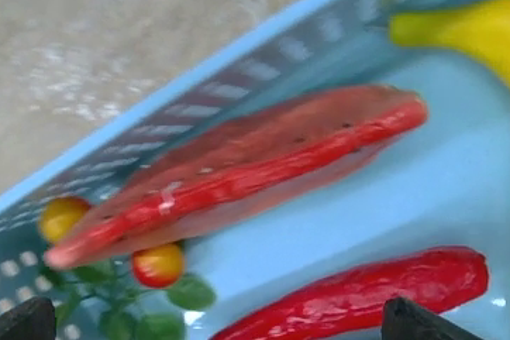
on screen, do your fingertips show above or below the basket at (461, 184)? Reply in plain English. In the photo, the fingertips are below the basket at (461, 184).
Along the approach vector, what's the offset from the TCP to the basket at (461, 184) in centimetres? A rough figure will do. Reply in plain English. The remaining forward travel before the fingers are even with the basket is 10 cm.
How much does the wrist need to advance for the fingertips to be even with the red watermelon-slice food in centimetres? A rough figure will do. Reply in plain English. In the pointing direction, the distance still to close between the jaws and the red watermelon-slice food is 8 cm.
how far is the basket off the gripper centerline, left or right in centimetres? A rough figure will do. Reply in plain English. The left-right offset of the basket with respect to the end effector is 11 cm to the right.
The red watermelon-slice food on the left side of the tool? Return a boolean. false
